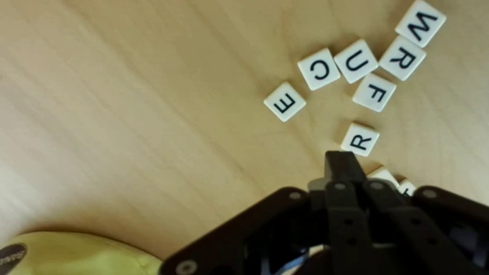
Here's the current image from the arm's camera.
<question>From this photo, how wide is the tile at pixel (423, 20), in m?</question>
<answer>~0.019 metres.</answer>
